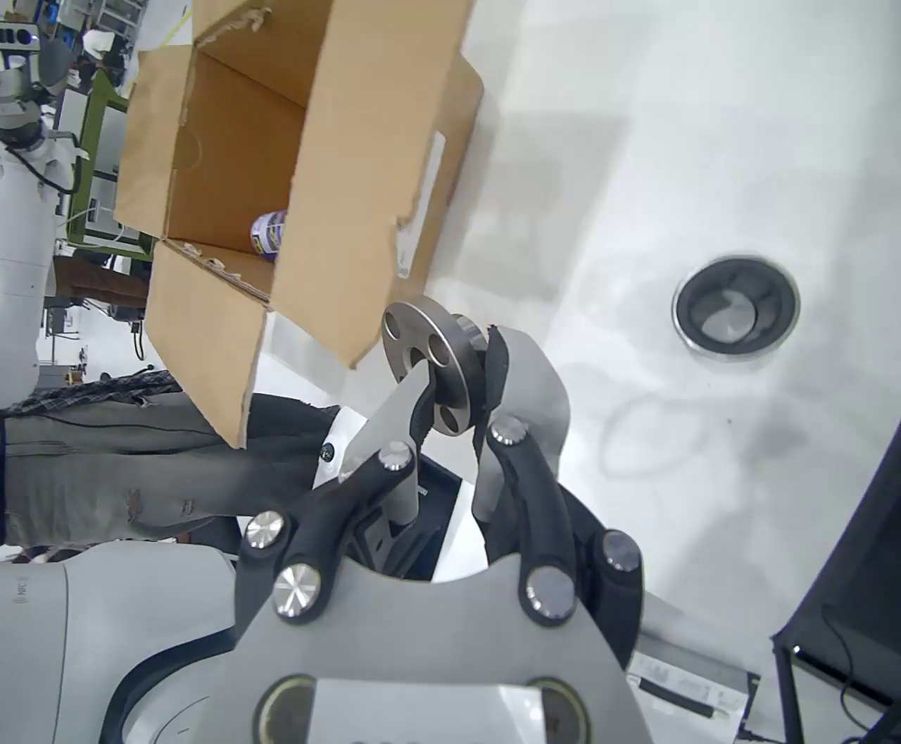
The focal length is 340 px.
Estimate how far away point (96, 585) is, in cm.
34.8
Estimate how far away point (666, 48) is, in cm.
21.4
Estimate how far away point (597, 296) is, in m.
0.255
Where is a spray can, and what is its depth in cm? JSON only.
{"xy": [267, 228], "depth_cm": 41.3}
